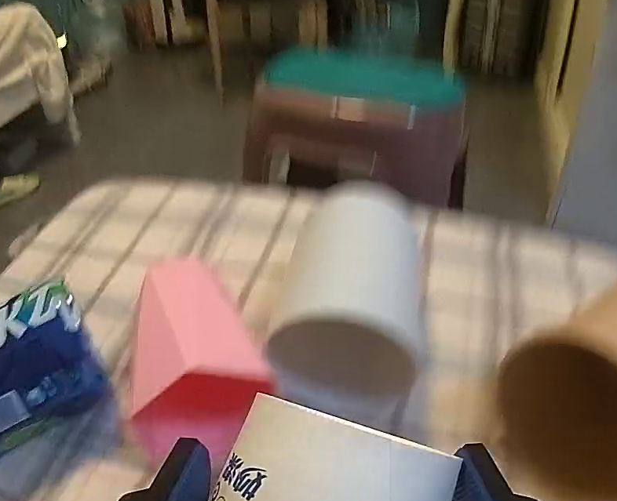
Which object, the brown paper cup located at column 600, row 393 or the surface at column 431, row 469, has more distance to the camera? The brown paper cup located at column 600, row 393.
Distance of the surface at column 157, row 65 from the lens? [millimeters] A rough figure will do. 2400 millimeters.
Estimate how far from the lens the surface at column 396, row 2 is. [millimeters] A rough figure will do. 2197 millimeters.
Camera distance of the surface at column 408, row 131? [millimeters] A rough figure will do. 632 millimeters.
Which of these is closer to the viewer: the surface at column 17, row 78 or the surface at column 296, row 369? The surface at column 296, row 369.
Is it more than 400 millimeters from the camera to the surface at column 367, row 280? Nope.
